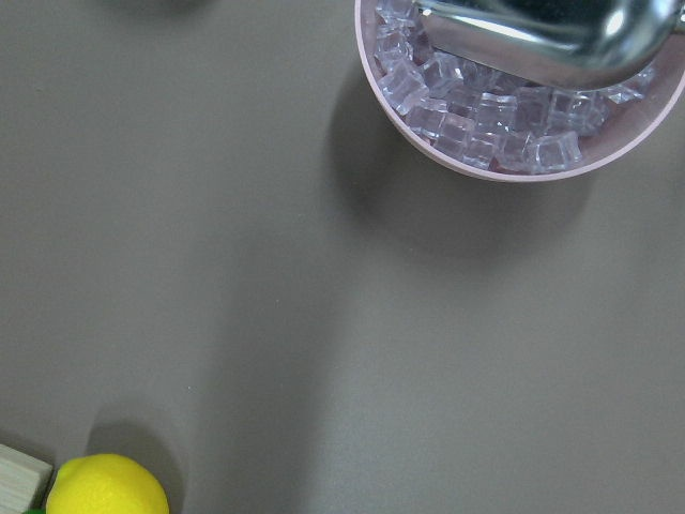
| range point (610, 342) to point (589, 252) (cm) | 7.0 |
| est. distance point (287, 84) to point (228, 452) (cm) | 29.1 |
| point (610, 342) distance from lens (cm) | 37.5 |
